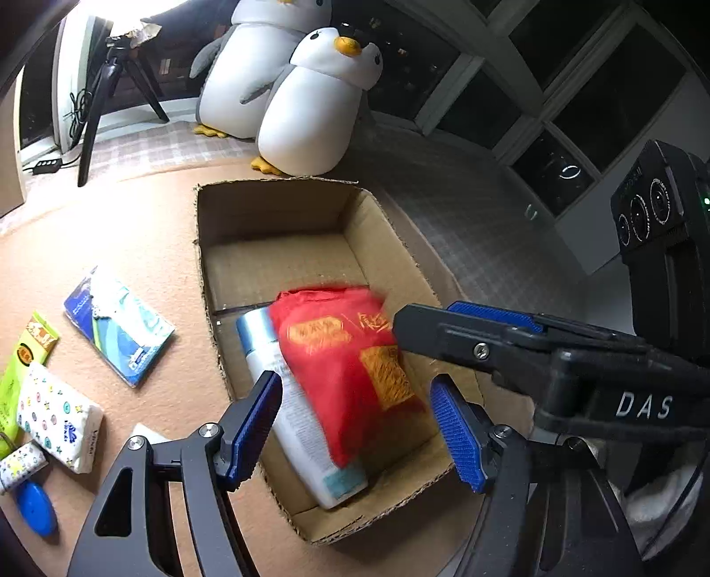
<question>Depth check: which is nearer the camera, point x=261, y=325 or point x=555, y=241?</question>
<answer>point x=261, y=325</answer>
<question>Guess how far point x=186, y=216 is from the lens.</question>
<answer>0.246 m</answer>
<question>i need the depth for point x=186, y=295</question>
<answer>0.208 m</answer>
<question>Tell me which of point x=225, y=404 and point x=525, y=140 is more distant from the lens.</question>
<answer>point x=525, y=140</answer>
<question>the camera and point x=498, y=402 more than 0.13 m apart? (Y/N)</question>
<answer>Y</answer>
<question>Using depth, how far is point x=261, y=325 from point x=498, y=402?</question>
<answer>0.291 m</answer>
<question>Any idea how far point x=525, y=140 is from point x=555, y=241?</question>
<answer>0.635 m</answer>
